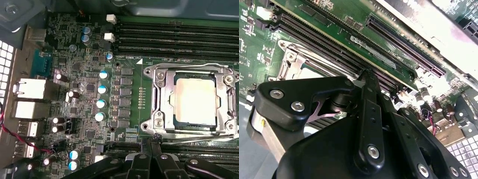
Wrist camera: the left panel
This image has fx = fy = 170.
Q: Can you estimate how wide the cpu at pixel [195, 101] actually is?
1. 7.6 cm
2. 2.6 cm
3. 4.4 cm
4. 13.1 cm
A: 3
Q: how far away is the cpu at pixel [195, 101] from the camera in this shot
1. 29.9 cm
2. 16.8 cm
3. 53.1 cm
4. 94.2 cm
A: 2
